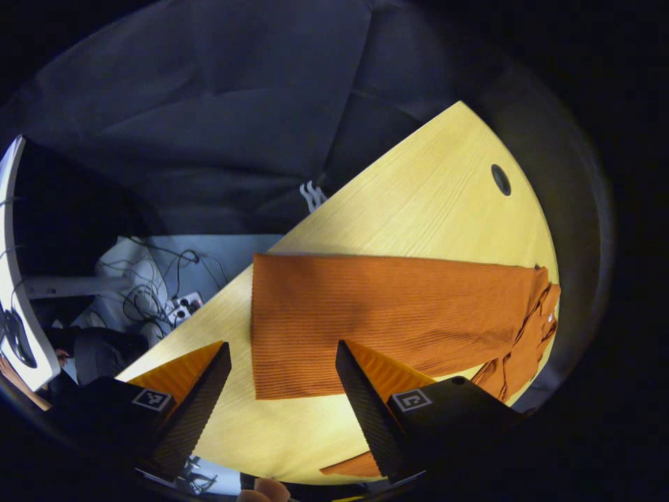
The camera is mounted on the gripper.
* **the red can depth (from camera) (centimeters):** Not visible.
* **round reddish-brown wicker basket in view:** Nope.
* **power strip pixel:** (171, 307)
